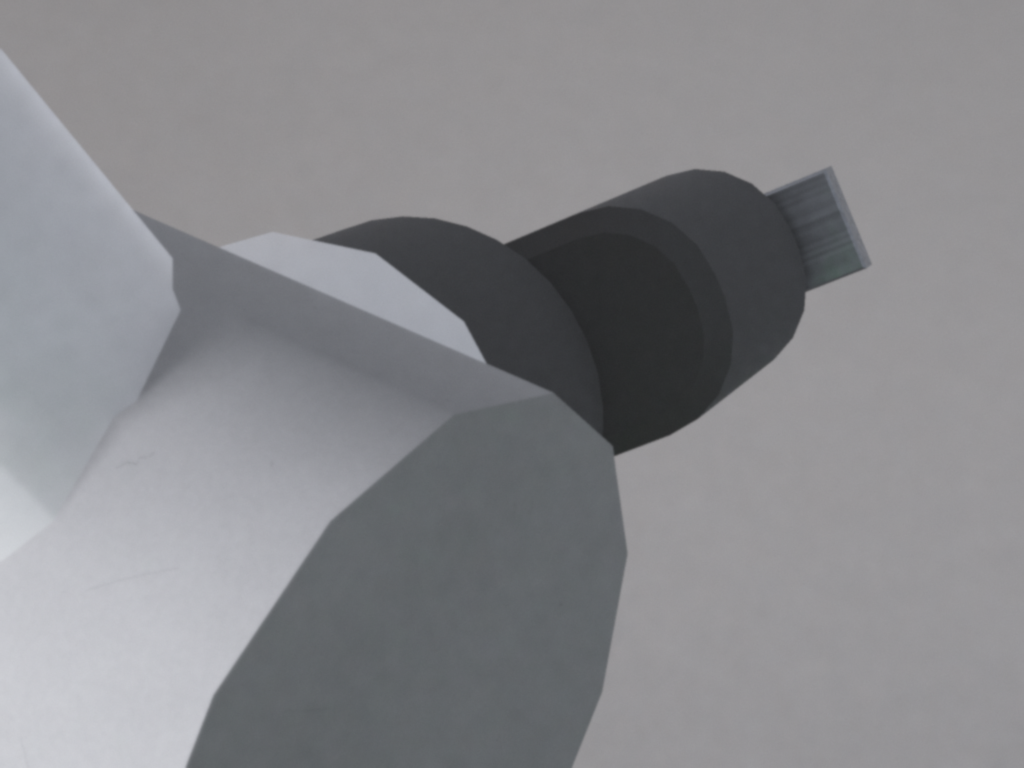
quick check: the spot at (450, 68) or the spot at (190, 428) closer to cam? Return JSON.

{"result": "spot at (190, 428)"}

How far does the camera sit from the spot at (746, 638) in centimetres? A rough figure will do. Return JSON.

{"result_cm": 227}

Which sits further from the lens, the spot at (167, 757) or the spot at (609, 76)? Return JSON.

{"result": "spot at (609, 76)"}

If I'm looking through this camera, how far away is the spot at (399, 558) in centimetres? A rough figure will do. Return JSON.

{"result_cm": 28}

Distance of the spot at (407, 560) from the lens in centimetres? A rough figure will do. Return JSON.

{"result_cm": 28}

